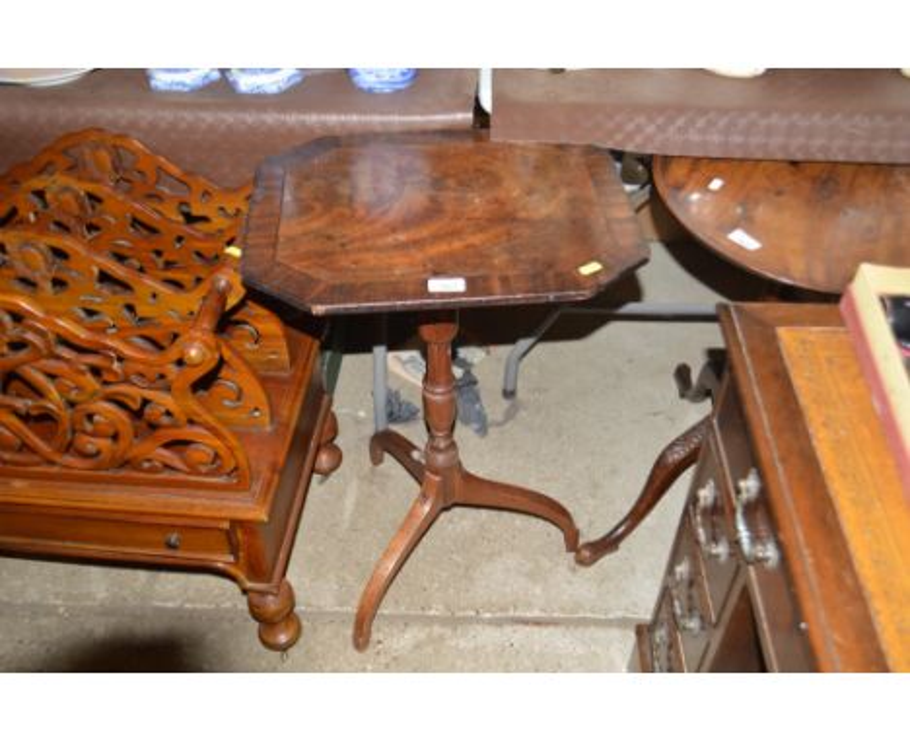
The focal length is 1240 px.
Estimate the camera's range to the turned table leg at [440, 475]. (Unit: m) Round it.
1.99 meters
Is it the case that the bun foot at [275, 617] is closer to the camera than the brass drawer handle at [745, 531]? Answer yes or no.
no
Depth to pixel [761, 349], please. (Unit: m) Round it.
1.41 meters
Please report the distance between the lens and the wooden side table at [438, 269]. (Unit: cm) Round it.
157 centimeters
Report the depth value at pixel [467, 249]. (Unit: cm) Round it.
160 centimeters
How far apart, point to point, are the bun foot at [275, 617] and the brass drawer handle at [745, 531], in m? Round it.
0.85 meters
